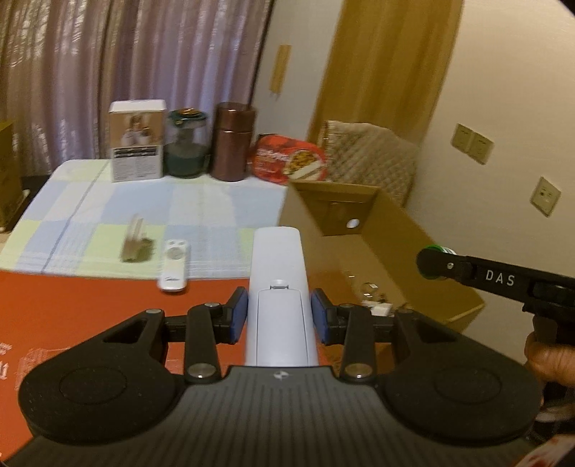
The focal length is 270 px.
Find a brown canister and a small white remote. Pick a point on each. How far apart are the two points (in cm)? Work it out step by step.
Brown canister: at (233, 142), depth ≈ 64.1 cm
Small white remote: at (173, 265), depth ≈ 40.7 cm
Offset in the image plane ≈ 27.9 cm
Depth offset = 64.1 - 40.7 = 23.4 cm
Distance = sqrt(offset in the image plane^2 + depth offset^2) = sqrt(27.9^2 + 23.4^2) = 36.4 cm
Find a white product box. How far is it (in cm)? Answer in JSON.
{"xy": [136, 140], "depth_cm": 54.1}
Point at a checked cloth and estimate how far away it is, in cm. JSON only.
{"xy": [201, 204], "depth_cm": 58.2}
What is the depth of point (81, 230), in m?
0.421
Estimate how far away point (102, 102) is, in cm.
111.1
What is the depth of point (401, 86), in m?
0.776
